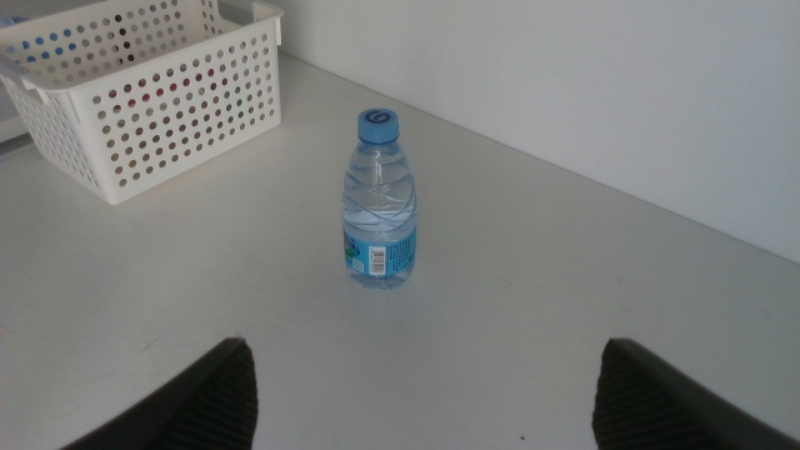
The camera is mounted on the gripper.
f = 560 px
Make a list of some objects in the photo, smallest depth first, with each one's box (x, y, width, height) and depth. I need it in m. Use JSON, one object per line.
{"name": "clear plastic water bottle", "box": [342, 109, 74, 180], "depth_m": 0.450}
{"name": "white plastic basket", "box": [0, 0, 282, 204], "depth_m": 0.527}

